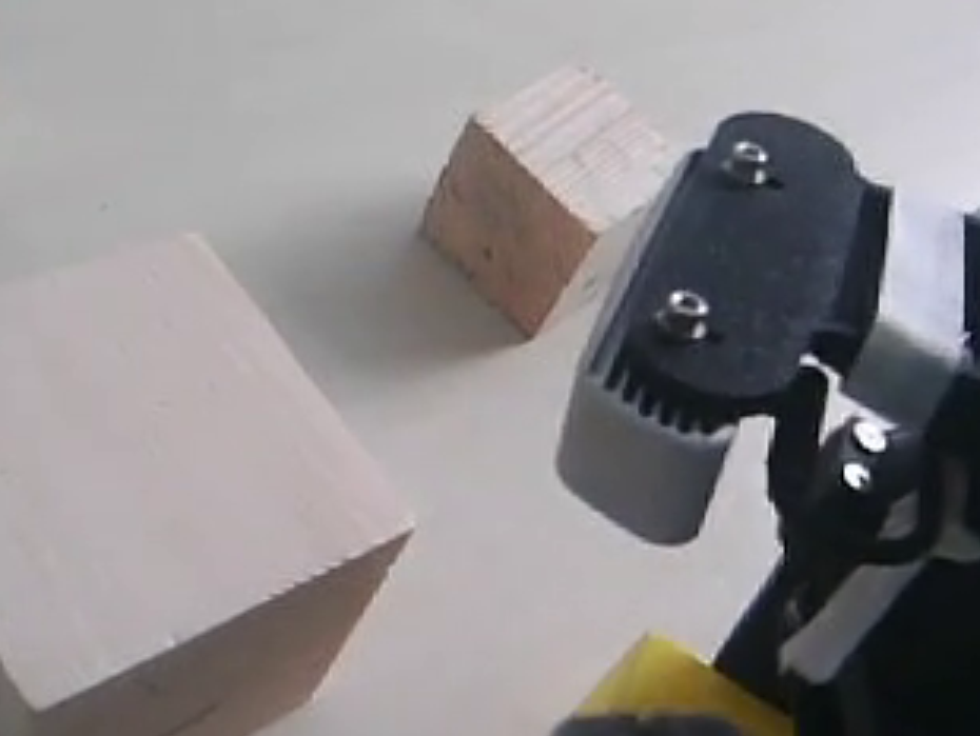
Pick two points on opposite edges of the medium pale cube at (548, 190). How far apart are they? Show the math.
True span: about 6.8 cm
Edges: (465, 274), (630, 108)
Span in pixels = sqrt((630 - 465)^2 + (274 - 108)^2) = 234 px
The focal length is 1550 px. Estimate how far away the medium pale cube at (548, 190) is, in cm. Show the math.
Depth = focal length * true span / span in pixels = 1550 * 6.8 / 234 = 45.0 cm
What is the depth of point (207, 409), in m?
0.296
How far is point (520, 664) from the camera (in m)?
0.387
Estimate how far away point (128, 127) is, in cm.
43.3
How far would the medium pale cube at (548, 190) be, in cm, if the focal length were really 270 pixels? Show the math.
Depth = focal length * true span / span in pixels = 270 * 6.8 / 234 = 7.8 cm
